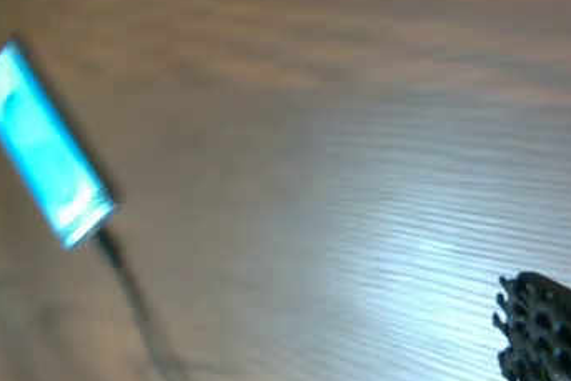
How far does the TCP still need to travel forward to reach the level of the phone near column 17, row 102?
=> Close to 11.6 inches.
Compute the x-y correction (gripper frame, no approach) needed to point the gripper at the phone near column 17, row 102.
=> Go 5.7 inches left and 2.6 inches down.
